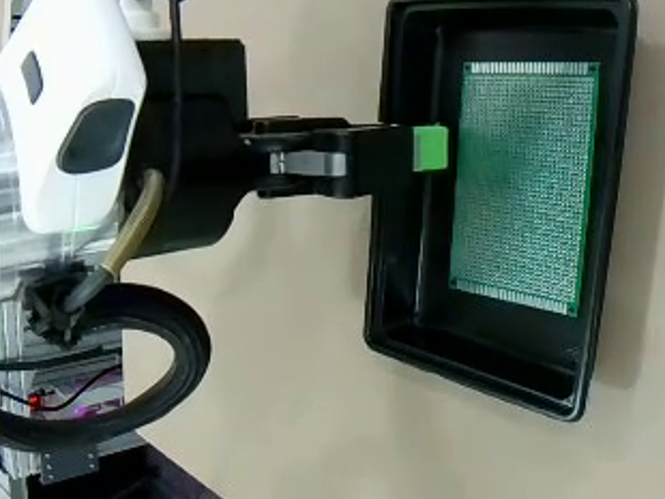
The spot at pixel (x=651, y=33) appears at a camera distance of 31 cm.
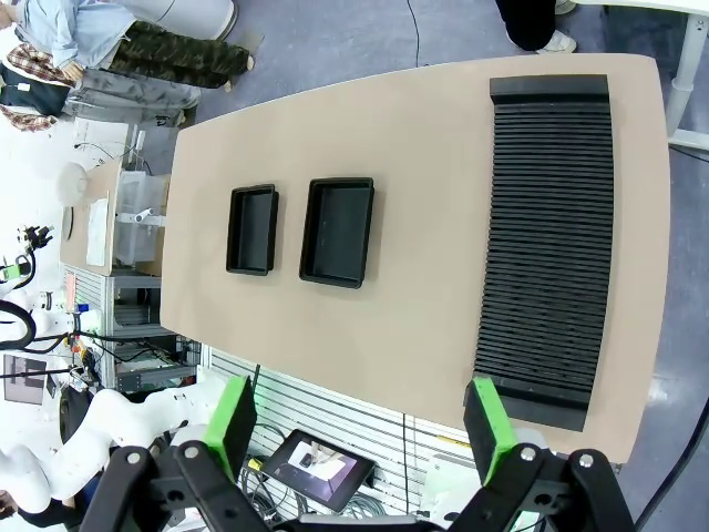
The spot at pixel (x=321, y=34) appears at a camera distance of 189 cm.
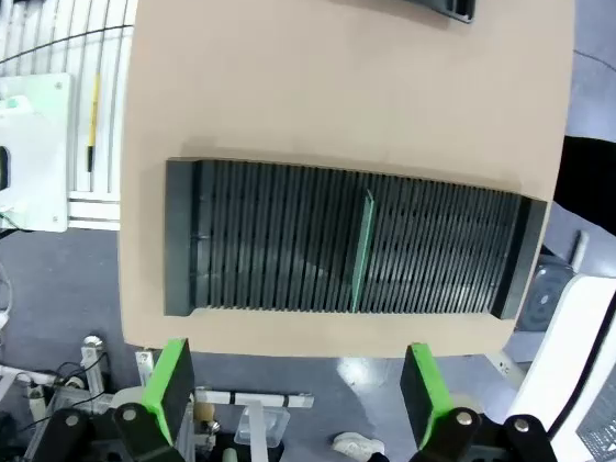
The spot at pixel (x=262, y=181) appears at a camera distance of 42 cm.
